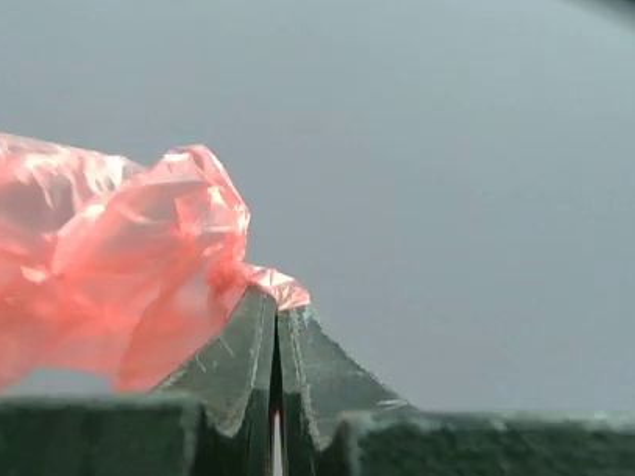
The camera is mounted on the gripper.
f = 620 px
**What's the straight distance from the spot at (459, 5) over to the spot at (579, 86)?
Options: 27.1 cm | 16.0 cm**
16.0 cm

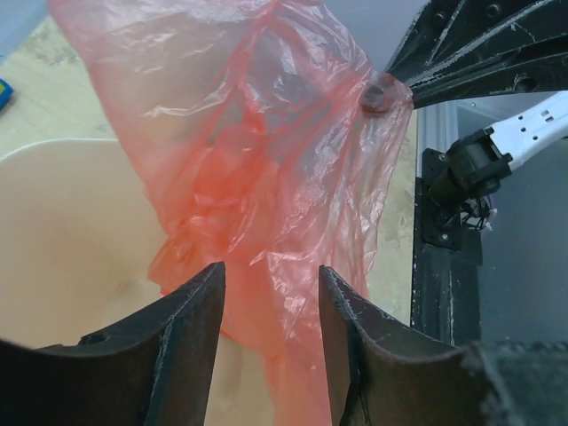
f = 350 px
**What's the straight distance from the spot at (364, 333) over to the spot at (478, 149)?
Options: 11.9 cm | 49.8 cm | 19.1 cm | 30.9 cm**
49.8 cm

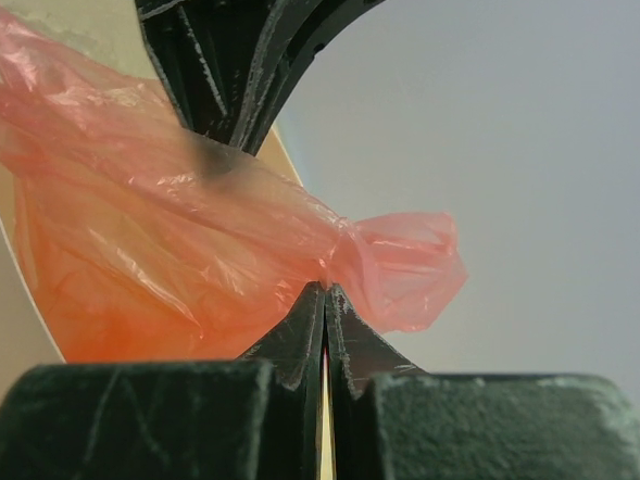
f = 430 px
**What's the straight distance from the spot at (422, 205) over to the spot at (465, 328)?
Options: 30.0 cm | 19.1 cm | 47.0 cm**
19.1 cm

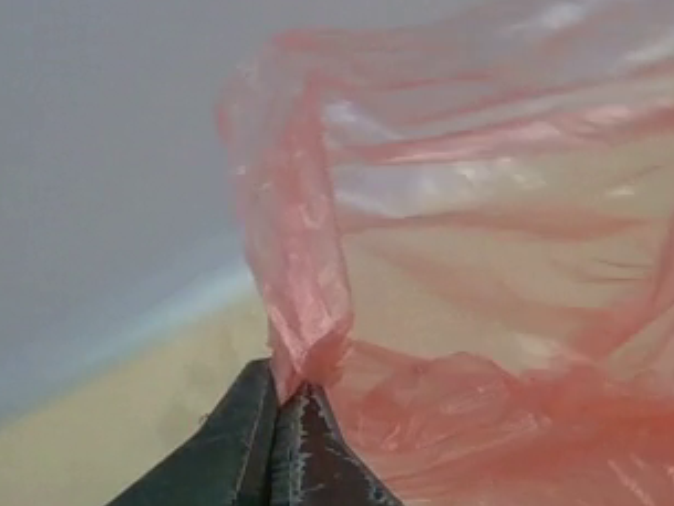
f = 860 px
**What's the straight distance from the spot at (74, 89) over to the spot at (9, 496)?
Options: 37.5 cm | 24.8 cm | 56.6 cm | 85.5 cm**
24.8 cm

